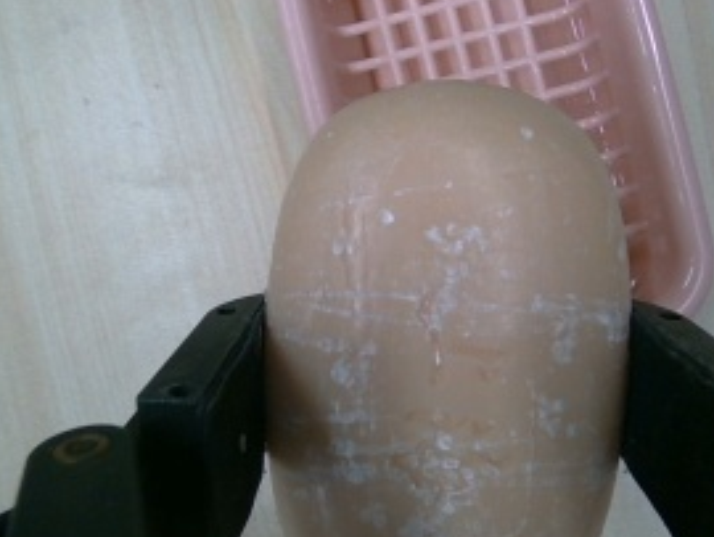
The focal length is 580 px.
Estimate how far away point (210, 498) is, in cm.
6.8
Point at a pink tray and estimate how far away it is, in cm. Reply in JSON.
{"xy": [548, 33], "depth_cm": 15.8}
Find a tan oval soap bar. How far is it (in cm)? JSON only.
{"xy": [448, 294], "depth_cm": 7.3}
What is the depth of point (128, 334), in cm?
16.8
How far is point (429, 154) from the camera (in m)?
0.074
